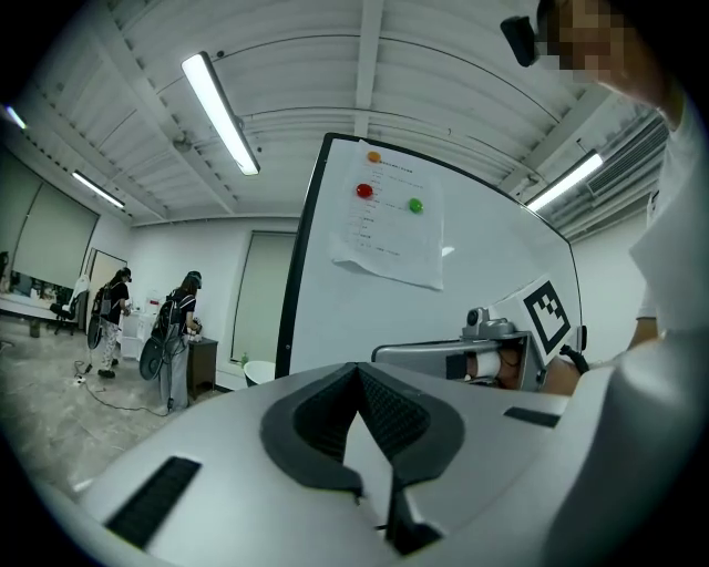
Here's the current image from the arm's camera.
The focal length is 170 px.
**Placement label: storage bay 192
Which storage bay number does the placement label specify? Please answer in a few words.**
Storage bay 192.

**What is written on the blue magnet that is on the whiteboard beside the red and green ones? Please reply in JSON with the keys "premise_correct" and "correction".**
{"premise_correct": false, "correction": "No blue magnet is visible; the magnet accompanying the red and green ones is orange."}

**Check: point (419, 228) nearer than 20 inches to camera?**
yes

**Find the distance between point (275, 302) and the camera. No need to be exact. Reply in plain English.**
Along the camera's viewing axis, point (275, 302) is 89 inches out.

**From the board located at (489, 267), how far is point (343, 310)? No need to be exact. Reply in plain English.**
A string stretched from the board located at (489, 267) to point (343, 310) would measure 14 inches.

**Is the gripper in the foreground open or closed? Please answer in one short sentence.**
The gripper appears to be partly open, with a gap visible between its dark jaws.

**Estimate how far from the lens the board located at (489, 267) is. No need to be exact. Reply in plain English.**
The estimated depth of the board located at (489, 267) from the camera is 13 inches.

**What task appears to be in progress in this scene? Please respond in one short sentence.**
A person appears to be handling gripper devices near a whiteboard, although the exact task is unclear.

